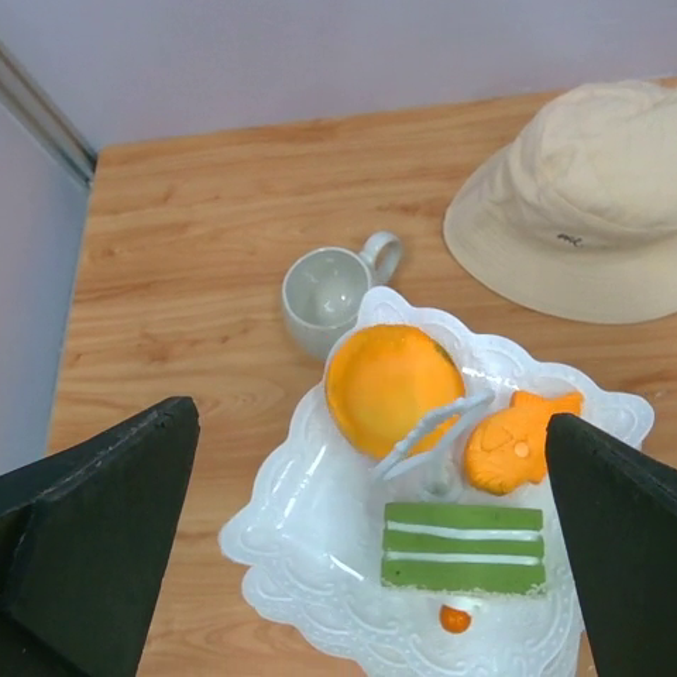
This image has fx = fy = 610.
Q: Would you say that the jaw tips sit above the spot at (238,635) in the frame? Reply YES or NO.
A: YES.
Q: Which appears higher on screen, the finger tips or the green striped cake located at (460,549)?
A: The finger tips are higher in the picture.
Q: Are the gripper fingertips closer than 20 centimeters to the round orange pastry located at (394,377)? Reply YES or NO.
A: YES
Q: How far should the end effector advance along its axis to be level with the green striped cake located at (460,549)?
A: Close to 0.5 inches.
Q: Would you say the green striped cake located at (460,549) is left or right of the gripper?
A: The green striped cake located at (460,549)? right.
